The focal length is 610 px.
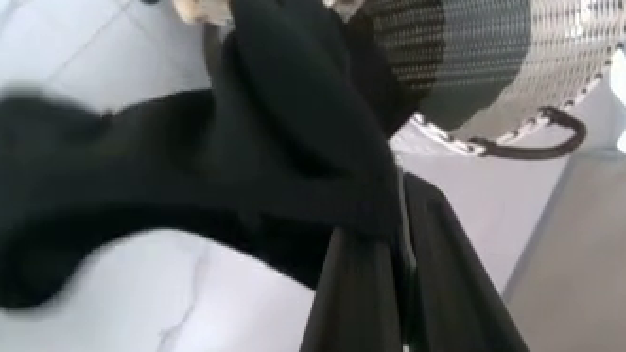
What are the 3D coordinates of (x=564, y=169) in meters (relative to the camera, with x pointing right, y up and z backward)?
(0.610, 0.015, -1.461)

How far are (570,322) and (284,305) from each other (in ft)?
1.971

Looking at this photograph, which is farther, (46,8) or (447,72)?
(447,72)

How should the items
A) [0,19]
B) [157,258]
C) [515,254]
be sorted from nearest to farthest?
[0,19], [157,258], [515,254]

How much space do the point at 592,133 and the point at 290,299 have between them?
3.027 feet

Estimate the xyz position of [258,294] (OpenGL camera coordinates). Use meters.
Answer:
(-0.090, -0.196, -1.006)

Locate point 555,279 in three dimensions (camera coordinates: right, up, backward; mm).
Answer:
(524, -223, -1292)

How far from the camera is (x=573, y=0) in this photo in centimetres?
86.1

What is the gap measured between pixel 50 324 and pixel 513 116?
2.203 ft

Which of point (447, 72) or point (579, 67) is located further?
point (447, 72)

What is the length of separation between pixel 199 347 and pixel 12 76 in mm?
470

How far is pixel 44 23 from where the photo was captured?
827 millimetres

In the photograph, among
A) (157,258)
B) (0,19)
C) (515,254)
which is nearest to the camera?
(0,19)

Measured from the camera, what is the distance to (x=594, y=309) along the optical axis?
3.914 feet

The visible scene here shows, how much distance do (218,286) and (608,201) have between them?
0.904 m

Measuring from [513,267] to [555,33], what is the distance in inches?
25.21

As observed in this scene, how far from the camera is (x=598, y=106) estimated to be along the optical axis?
150.9 centimetres

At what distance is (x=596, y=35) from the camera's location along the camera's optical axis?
83.6 cm

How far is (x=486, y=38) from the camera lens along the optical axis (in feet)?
3.153

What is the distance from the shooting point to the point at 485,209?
130.7 centimetres

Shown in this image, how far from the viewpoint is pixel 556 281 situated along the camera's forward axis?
128.6 centimetres

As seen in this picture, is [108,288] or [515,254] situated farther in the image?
[515,254]

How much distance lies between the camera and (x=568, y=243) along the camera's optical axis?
4.366ft
